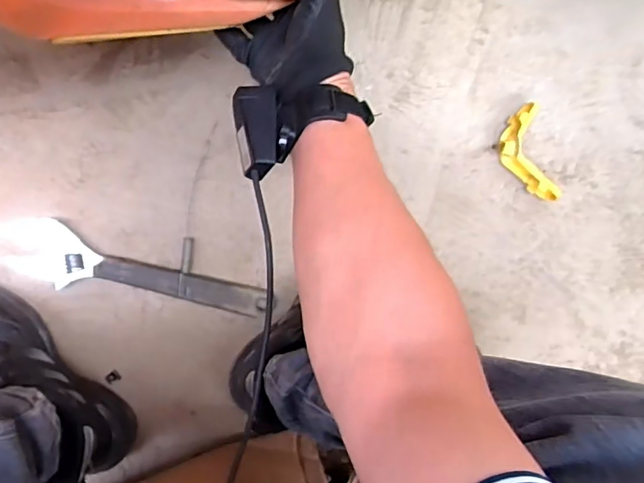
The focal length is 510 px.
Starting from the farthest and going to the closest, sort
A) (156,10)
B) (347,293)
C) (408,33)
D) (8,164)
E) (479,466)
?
(408,33)
(8,164)
(156,10)
(347,293)
(479,466)

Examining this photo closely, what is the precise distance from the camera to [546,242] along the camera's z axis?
0.673 metres

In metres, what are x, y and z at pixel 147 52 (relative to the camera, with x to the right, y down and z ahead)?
(-0.200, -0.215, 0.572)

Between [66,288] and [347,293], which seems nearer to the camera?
[347,293]

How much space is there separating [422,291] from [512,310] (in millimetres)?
430

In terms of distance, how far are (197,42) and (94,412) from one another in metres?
0.431

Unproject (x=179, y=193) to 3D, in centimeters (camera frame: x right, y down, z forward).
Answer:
(-16.7, -5.6, 59.0)

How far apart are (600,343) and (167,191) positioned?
0.589m

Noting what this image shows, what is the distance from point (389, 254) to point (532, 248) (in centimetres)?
43.1

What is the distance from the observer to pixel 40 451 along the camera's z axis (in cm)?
45.5

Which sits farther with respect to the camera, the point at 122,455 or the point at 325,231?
the point at 122,455

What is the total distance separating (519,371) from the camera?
0.353 m

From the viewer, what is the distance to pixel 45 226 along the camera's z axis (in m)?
0.564

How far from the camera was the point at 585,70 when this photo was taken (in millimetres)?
652

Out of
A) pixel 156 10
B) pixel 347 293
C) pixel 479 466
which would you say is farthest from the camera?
pixel 156 10

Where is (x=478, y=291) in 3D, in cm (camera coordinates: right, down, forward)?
(19.8, 6.4, 66.9)

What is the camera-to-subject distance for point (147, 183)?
0.586 metres

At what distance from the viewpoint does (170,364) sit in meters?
0.617

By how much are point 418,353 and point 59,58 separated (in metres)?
0.511

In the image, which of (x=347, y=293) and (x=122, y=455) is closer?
(x=347, y=293)

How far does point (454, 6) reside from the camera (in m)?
0.626

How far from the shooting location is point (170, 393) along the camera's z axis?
62.0 centimetres

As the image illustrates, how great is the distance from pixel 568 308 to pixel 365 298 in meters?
0.498
